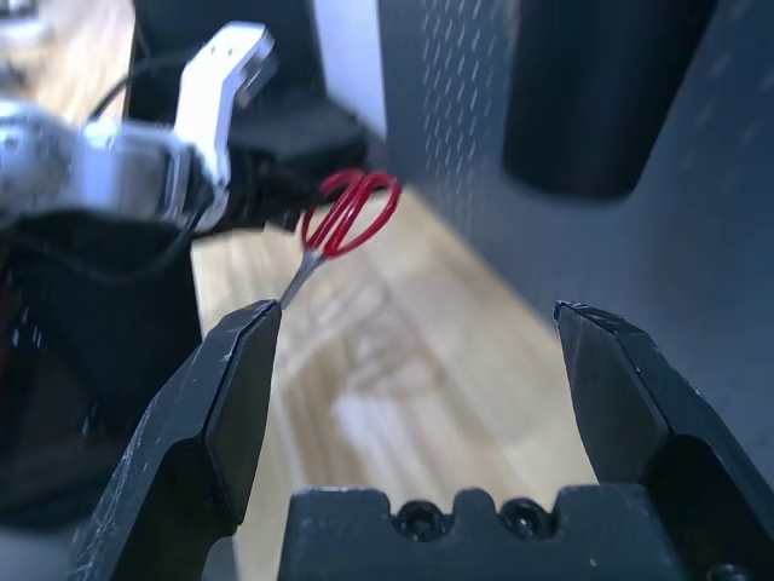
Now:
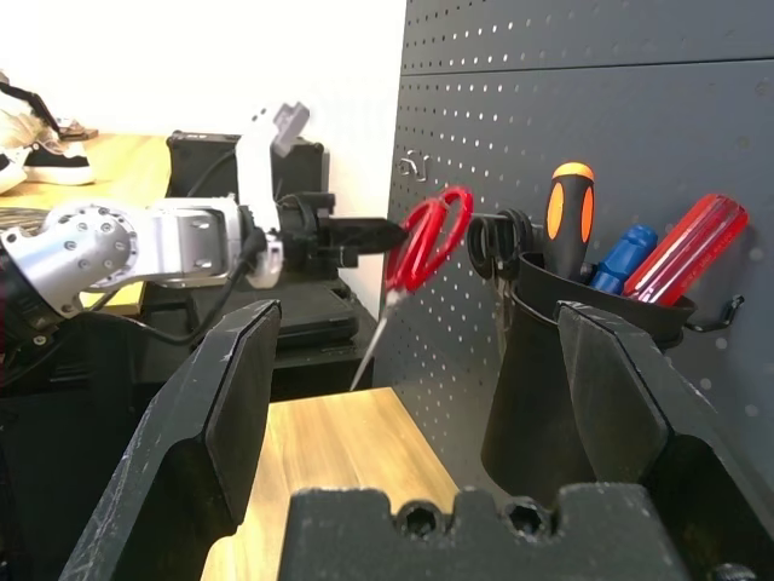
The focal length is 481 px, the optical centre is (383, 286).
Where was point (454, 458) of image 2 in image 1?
[481, 237]
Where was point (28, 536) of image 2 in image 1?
[105, 388]
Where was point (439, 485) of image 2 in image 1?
[469, 268]
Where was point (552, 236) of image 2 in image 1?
out of view
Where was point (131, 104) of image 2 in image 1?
out of view
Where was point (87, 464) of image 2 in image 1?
[133, 320]
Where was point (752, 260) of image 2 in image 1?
out of view
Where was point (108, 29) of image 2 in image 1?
out of view
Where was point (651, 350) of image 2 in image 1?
on the gripper
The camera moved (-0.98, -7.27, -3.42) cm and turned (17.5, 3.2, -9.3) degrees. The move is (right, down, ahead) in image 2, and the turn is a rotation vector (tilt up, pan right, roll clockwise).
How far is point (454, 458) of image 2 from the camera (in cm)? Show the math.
In image 1: (481, 237)
Lens distortion: small
With the camera's turn undone = (481, 237) rotated by (-17.5, -3.2, 9.3) degrees = (450, 399)
Shift in y = 399 − 458 = -59 px
Pixels from centre = 399 − 286 = 113 px
Depth = (focal length × move down − pixels from centre × move ahead) / shift = (481 × (-7.27) − 113 × (-3.42)) / (-59) = (-3496.87 − (-386.46)) / (-59) = -3110.41 / (-59) = 52.7 cm
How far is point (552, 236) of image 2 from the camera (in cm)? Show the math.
In image 1: out of view, so can't triangulate
Depth ≈ 26.0 cm
